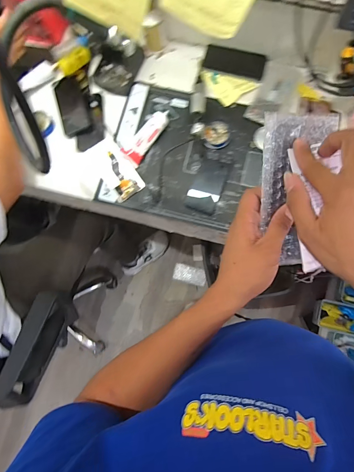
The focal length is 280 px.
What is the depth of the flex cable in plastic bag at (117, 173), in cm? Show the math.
Endpoints: (94, 145), (134, 194)
Real size: about 15.5 cm
Apparent size = sqrt((134 - 94)^2 + (194 - 145)^2) = 63 px
Depth = focal length * real size / apparent size = 280 * 15.5 / 63 = 68.9 cm
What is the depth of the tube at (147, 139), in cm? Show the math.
Endpoints: (167, 112), (126, 157)
Real size: about 15.0 cm
Apparent size = sqrt((167 - 126)^2 + (157 - 112)^2) = 61 px
Depth = focal length * real size / apparent size = 280 * 15.0 / 61 = 68.9 cm
